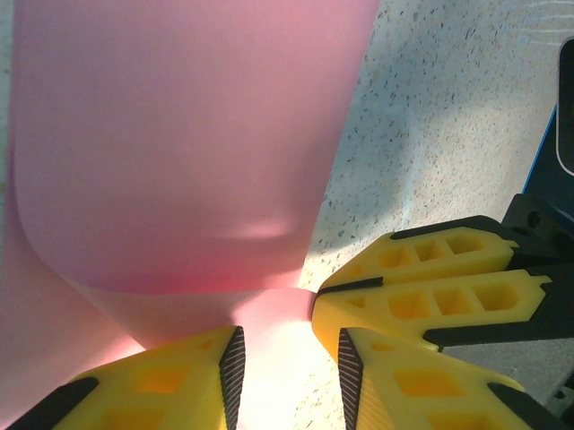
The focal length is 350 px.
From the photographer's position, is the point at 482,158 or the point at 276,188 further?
the point at 482,158

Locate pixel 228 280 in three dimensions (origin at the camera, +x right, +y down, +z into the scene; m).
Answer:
(-0.019, 0.022, 0.114)

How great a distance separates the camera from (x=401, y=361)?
0.228ft

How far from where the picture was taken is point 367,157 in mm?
151

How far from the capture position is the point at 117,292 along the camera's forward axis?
85mm

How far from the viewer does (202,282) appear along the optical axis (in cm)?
10.6

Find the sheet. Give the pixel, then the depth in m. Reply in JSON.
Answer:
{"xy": [179, 143], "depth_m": 0.084}

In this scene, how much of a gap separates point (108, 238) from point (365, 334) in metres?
0.06

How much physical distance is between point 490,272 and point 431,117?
0.10 m

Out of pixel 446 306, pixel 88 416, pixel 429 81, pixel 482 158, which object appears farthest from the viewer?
pixel 482 158

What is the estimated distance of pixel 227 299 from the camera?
115 mm

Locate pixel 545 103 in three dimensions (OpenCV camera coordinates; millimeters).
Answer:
(309, -133, 413)

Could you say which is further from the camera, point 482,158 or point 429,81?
point 482,158

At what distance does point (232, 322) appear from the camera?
122 millimetres

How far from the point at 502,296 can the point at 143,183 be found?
0.10m

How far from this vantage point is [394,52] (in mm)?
139

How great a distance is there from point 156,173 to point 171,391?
0.05 m

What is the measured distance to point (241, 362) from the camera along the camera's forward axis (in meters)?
0.09
